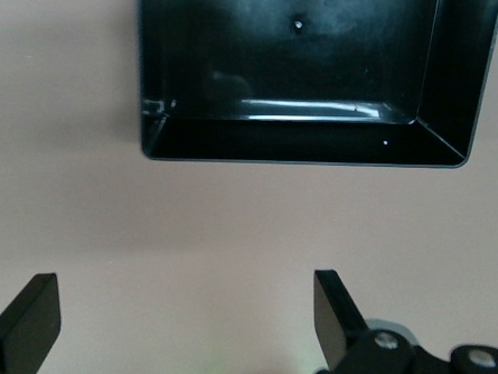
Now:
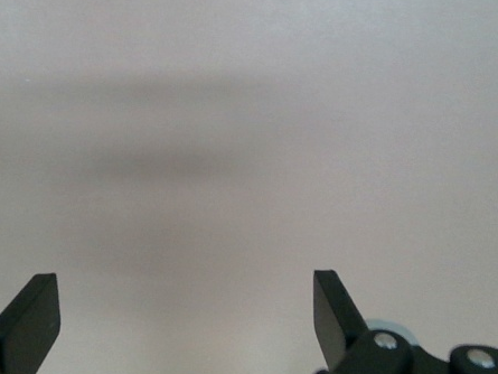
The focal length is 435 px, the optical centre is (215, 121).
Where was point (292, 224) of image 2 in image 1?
[331, 183]
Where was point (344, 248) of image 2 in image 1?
[384, 201]
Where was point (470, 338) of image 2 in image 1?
out of view
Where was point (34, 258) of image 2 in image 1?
[58, 246]
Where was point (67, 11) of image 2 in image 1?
out of view
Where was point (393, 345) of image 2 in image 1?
on the gripper
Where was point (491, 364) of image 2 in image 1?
on the gripper
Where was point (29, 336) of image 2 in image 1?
on the gripper
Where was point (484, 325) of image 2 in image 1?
out of view
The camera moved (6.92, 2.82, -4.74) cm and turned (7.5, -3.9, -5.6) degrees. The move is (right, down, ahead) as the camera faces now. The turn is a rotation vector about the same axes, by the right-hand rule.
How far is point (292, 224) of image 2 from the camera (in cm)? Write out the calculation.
In image 1: (331, 183)
Lens distortion: small
Without the rotation = (331, 183) rotated by (-7.5, 3.9, 5.6) degrees = (357, 258)
Shift in x = 357 - 292 = 65 px
Pixels from centre = 357 - 215 = 142 px
Depth = (focal length * move right - pixels from centre * move ahead) / shift = (435 * 6.92 - 142 * (-4.74)) / 65 = (3010.2 - (-673.08)) / 65 = 3683.28 / 65 = 56.7 cm
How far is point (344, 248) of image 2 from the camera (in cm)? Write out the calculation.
In image 1: (384, 201)
Lens distortion: small
Without the rotation = (384, 201) rotated by (-7.5, 3.9, 5.6) degrees = (414, 284)
Shift in x = 414 - 344 = 70 px
Pixels from centre = 414 - 215 = 199 px
Depth = (focal length * move right - pixels from centre * move ahead) / shift = (435 * 6.92 - 199 * (-4.74)) / 70 = (3010.2 - (-943.26)) / 70 = 3953.46 / 70 = 56.5 cm
